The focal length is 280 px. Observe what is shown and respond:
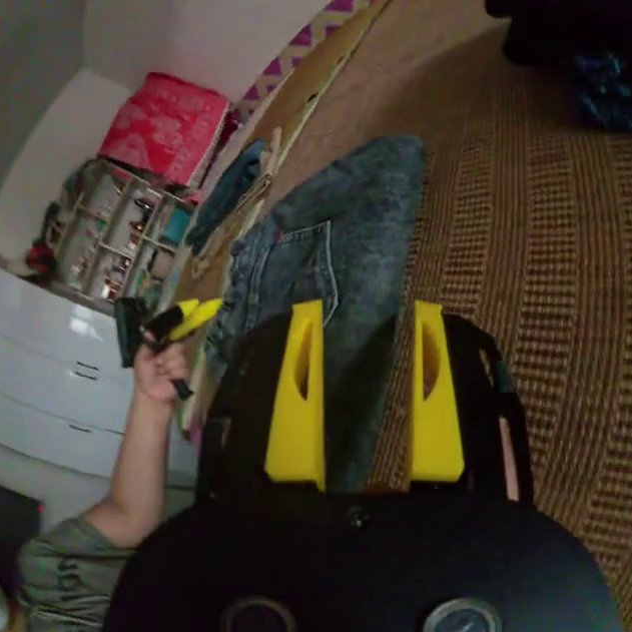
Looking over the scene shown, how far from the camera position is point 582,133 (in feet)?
0.568

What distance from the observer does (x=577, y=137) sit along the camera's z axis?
0.178m

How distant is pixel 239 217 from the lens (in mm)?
1013

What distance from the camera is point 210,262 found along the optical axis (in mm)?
1165

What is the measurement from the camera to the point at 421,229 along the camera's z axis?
0.343 m

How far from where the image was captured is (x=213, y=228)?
3.751 feet

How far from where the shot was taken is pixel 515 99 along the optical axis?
0.849 ft

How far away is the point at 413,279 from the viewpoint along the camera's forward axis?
32.9 cm

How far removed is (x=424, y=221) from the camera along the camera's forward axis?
1.121 feet
